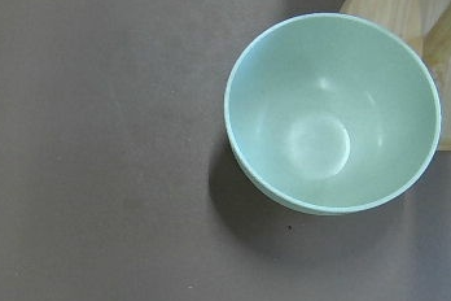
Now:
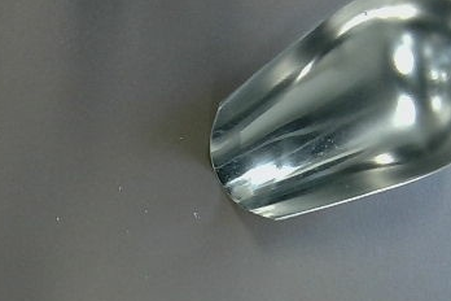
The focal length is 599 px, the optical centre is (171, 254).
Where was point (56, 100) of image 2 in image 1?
out of view
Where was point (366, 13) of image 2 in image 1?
out of view
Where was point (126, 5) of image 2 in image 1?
out of view
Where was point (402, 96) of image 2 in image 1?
out of view
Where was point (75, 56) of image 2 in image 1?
out of view
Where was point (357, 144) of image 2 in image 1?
out of view
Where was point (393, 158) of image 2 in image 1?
out of view
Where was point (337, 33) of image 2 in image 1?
out of view
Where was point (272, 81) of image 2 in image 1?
out of view
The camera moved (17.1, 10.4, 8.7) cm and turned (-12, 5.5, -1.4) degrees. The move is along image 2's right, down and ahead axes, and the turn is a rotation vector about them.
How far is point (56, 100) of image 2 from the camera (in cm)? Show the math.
In image 1: out of view, so can't triangulate
Depth by eye ≈ 32.0 cm
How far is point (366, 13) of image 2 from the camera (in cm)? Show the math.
In image 1: out of view, so can't triangulate
Depth by eye ≈ 30.2 cm
